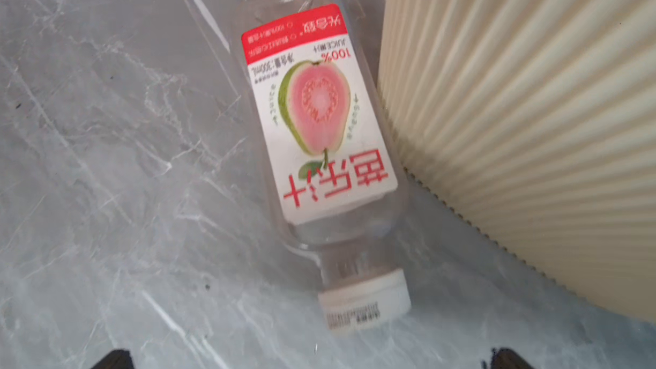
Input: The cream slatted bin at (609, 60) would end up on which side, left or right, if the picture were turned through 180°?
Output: left
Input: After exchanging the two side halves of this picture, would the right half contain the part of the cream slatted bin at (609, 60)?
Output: no
